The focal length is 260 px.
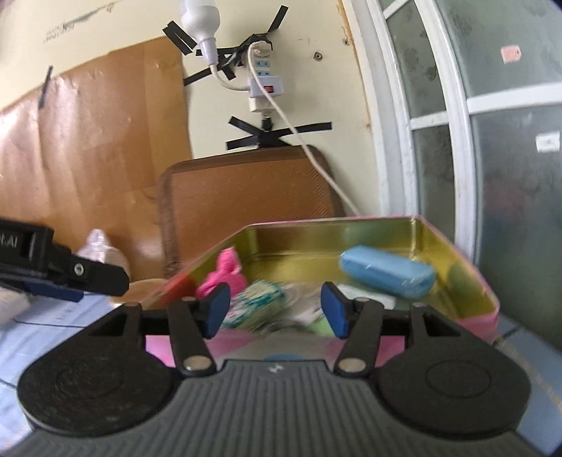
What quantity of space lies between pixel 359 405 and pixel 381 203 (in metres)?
0.59

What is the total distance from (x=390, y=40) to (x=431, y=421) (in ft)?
2.09

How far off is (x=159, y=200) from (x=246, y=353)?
1.379ft

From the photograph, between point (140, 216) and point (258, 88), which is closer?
point (258, 88)

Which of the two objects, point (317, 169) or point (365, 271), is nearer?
point (365, 271)

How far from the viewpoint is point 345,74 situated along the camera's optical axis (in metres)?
0.52

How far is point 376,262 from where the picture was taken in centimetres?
31.1

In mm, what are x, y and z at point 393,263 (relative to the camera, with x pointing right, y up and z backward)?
(147, -48, -296)

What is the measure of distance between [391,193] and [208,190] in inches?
15.50

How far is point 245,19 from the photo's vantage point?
46.4 cm

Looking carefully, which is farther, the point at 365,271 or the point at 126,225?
the point at 126,225

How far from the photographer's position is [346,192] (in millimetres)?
566

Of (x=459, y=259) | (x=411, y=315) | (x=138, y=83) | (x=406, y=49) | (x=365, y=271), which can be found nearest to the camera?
(x=411, y=315)

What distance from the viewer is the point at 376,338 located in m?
0.07

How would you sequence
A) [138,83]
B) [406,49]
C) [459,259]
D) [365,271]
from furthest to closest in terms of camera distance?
[138,83]
[406,49]
[365,271]
[459,259]

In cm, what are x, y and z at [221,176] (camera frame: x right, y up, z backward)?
(-10.1, 9.3, -49.2)

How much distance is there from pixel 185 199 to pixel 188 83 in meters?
0.25

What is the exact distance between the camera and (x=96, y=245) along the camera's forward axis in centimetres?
45.4

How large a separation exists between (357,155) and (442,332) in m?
0.54

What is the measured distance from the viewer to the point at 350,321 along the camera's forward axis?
86 mm

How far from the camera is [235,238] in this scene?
1.359ft

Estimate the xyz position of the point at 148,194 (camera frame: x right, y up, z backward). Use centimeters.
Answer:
(-26.6, 6.5, -50.6)

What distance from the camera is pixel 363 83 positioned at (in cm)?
52.2
